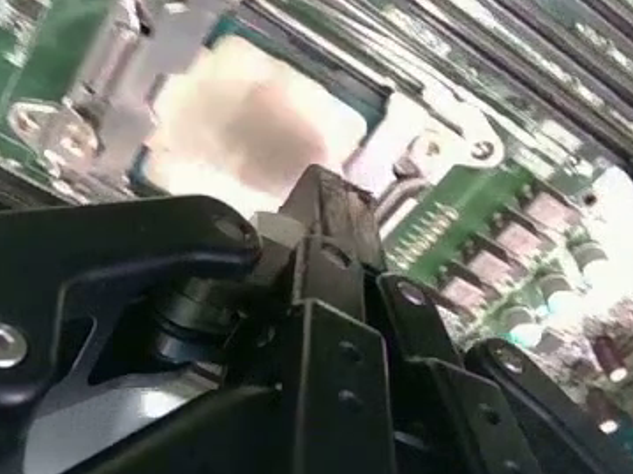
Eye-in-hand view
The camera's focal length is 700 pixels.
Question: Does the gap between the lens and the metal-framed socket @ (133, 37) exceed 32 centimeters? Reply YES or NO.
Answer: NO.

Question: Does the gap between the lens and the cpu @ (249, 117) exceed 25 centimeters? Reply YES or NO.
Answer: NO.

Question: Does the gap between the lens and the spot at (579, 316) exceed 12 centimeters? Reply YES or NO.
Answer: YES.

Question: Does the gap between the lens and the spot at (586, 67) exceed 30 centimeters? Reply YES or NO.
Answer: NO.

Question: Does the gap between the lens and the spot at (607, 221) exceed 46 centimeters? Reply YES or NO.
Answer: NO.

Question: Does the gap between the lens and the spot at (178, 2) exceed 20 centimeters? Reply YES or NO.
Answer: NO.

